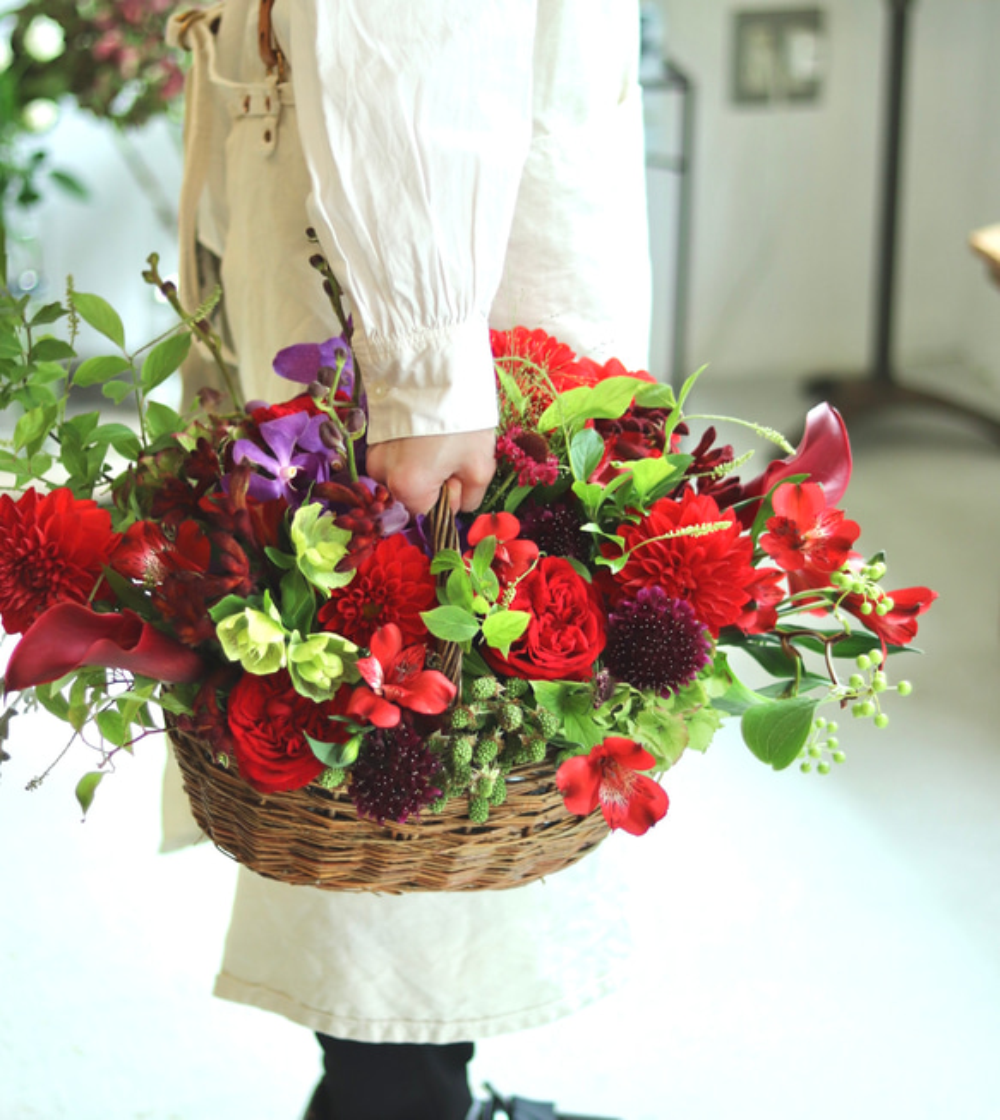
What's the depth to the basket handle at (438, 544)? The basket handle at (438, 544) lies at roughly 1.25 m from the camera.
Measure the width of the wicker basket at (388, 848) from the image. The true width of the wicker basket at (388, 848) is 0.27 m.
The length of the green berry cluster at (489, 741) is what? From one end to the other, the green berry cluster at (489, 741) is roughly 0.10 m.
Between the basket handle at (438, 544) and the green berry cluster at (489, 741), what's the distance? As the crow flies, the basket handle at (438, 544) to the green berry cluster at (489, 741) is 0.13 m.
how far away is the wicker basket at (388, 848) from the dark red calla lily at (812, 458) The distance separating the dark red calla lily at (812, 458) and the wicker basket at (388, 848) is roughly 0.40 m.
